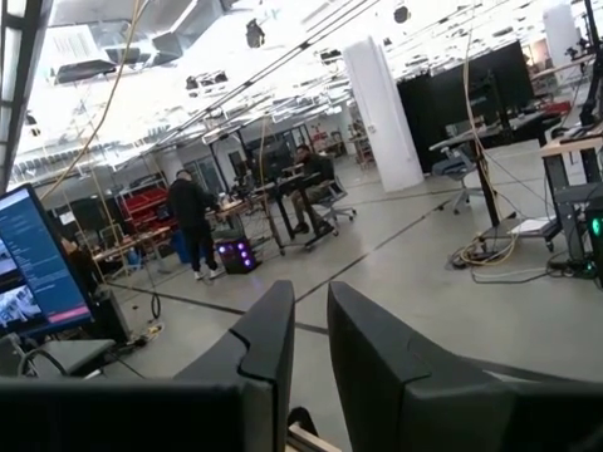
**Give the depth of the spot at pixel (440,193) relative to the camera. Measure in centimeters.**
Somewhere near 600.6cm.

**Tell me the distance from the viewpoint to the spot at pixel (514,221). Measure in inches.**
I'd say 146.3in.

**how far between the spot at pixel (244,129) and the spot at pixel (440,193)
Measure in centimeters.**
Straight line: 298.4cm.

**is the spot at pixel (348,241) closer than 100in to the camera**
no

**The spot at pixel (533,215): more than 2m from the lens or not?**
yes

